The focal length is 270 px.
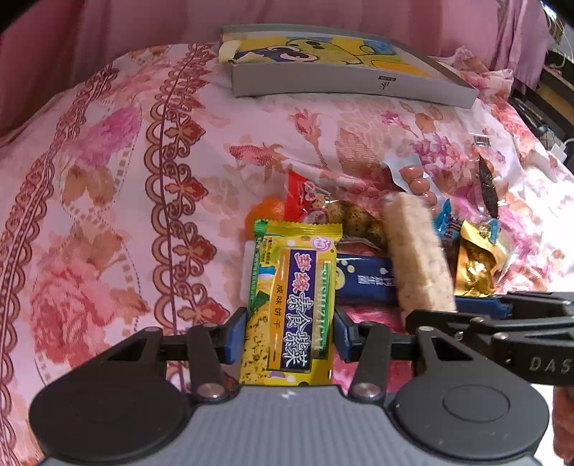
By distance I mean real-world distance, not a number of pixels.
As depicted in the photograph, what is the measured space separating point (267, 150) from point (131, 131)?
119 mm

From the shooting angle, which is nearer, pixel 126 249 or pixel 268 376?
pixel 268 376

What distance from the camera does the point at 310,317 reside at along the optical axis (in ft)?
0.443

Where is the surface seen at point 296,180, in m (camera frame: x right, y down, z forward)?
(0.005, -0.053, 0.200)

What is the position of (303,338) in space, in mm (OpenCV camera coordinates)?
(7, 45, 130)

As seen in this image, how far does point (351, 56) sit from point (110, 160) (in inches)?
15.03

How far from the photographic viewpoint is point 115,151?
173 millimetres

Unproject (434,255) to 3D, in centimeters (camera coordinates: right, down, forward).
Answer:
(10.0, 0.5, 16.5)

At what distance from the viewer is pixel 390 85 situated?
0.802 feet

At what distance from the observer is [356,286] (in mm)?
176

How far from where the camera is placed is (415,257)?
6.44 inches

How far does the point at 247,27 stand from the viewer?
33.2 cm

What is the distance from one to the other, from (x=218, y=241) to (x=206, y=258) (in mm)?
16

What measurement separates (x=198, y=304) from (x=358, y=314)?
0.109m

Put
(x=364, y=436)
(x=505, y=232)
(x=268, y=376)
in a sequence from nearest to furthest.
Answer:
(x=364, y=436) → (x=268, y=376) → (x=505, y=232)

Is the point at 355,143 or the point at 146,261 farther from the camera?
the point at 355,143

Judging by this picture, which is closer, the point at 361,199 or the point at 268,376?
the point at 268,376

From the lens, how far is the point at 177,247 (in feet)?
0.594

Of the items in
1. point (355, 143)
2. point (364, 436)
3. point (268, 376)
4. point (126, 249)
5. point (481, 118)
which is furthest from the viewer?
point (481, 118)

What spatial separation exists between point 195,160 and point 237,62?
10.4cm

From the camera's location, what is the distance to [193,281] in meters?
0.173

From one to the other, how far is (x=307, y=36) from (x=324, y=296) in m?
0.467

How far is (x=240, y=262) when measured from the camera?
18.6 cm
